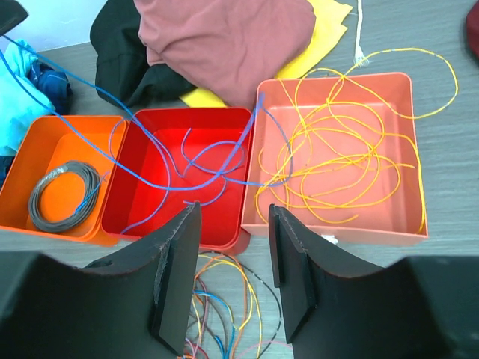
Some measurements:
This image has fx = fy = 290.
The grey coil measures 0.121 m across.
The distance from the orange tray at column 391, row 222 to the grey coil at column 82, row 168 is 0.456 m.
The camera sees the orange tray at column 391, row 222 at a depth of 0.341 m.
